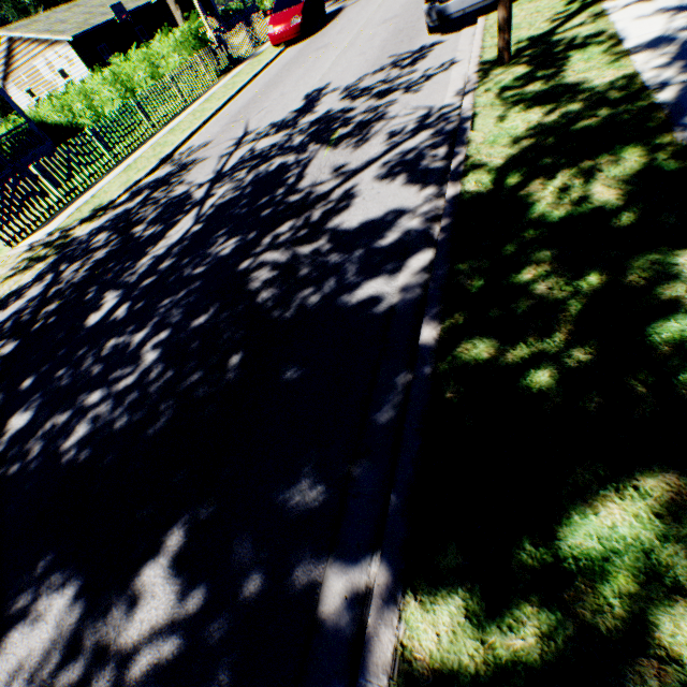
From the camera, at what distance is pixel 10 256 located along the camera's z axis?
9883mm

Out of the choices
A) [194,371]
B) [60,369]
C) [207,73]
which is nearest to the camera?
[194,371]

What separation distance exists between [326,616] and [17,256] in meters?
12.3

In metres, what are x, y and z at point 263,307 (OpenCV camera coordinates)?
(-0.95, -0.43, 4.08)

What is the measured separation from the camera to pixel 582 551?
5.59 ft

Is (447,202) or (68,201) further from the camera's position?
(68,201)

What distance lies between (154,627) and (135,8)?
42633 mm

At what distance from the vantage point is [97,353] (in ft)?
15.5

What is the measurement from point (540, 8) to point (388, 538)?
1005 cm

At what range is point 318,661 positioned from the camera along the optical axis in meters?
1.89

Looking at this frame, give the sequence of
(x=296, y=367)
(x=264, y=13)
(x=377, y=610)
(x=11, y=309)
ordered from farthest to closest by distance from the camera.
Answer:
1. (x=264, y=13)
2. (x=11, y=309)
3. (x=296, y=367)
4. (x=377, y=610)

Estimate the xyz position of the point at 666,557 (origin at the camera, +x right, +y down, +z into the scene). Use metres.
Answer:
(1.49, 0.99, 1.59)

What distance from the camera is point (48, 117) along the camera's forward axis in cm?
2162

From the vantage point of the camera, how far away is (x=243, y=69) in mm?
16234

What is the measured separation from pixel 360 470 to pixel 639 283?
2.42 m

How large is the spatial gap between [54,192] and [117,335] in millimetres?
9703

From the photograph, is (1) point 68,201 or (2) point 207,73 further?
(2) point 207,73

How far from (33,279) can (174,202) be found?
141 inches

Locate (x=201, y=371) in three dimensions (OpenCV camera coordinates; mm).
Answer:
(-1548, 310, 3738)

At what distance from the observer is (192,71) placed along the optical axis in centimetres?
1564

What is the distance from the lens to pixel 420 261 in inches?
143

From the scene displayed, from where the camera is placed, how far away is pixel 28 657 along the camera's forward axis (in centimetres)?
245

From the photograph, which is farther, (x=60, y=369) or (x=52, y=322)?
(x=52, y=322)
